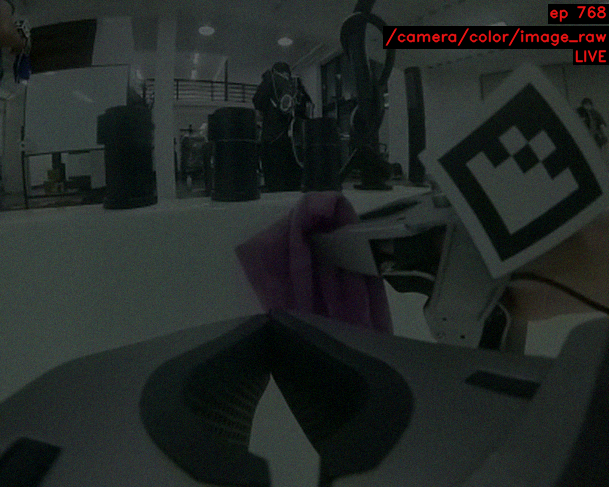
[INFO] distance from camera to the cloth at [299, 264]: 18.6 cm
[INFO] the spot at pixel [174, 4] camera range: 144.3 cm
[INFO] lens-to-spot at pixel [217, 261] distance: 18.5 cm
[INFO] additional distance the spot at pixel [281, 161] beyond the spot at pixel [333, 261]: 159.6 cm
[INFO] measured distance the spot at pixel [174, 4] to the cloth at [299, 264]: 341.7 cm
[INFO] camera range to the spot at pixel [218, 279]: 19.0 cm
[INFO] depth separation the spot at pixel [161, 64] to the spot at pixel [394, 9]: 39.8 cm
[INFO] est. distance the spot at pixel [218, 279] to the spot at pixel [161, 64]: 292.0 cm
